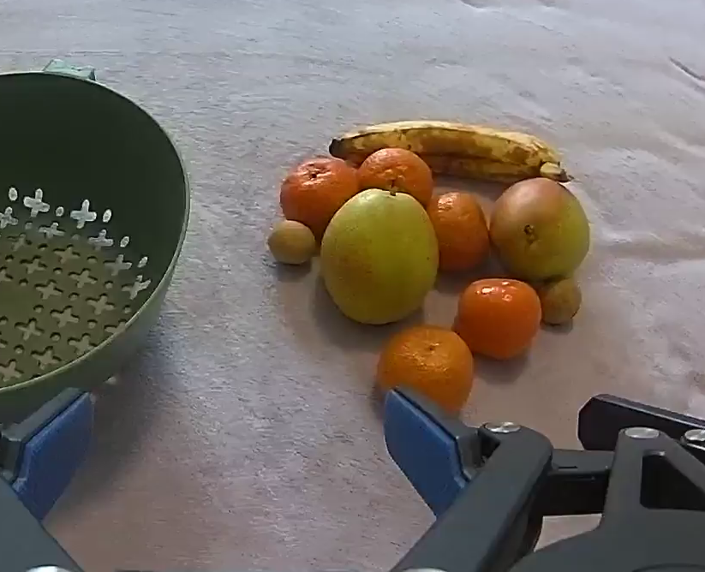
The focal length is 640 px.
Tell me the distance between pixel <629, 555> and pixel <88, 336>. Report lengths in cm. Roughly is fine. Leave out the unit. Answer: 29
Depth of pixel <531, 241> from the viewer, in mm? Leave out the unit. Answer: 346
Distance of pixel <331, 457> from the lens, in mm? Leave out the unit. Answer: 291
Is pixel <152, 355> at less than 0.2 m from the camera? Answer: no
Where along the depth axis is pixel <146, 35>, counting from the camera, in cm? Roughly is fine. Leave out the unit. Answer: 48
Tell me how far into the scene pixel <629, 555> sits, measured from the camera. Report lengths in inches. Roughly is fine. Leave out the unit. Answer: 3
